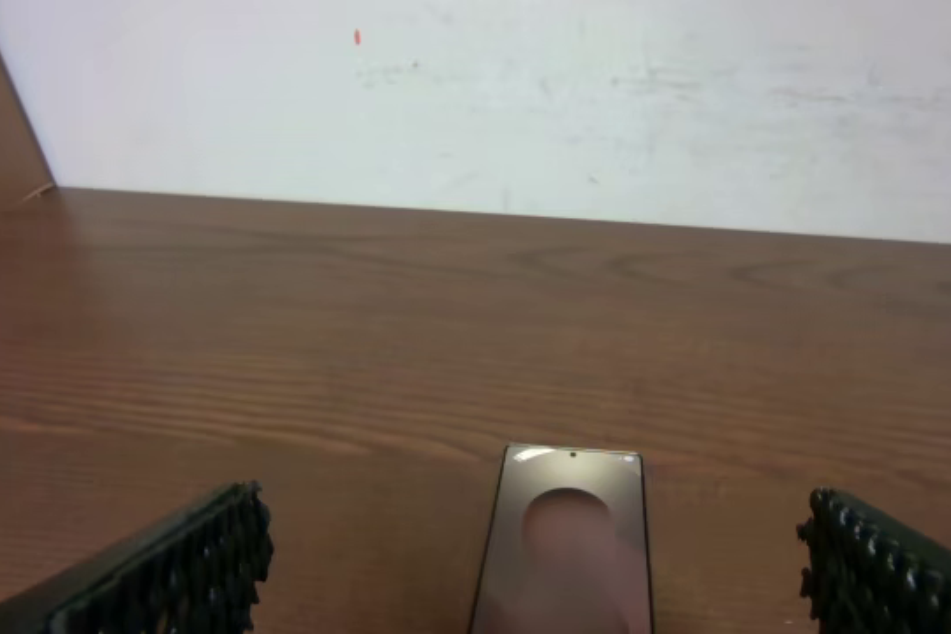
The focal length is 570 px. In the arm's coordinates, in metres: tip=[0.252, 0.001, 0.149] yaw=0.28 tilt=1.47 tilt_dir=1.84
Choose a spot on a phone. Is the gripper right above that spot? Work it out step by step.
Phone: pixel (566, 564)
Spot straight below the gripper: below the image
Gap right in the image ≈ 0.019 m
Gap up in the image ≈ 0.100 m
Image right, in the arm's axes = (cos(yaw), sin(yaw)) = (cos(0.28), sin(0.28)) = (0.961, 0.276)
Image up, in the arm's axes = (-sin(yaw), cos(yaw)) = (-0.276, 0.961)
Move = gap right × image right + gap up × image up = 0.019 × (0.961, 0.276) + 0.100 × (-0.276, 0.961) = (-0.009, 0.101) m
Target = tip + move = (0.252, 0.001) + (-0.009, 0.101) = (0.243, 0.102) m
Length of the move = √((-0.009)² + 0.101²) = 0.101 m
Lined up (within 0.02 m)? 0.101 ≥ 0.02, so no
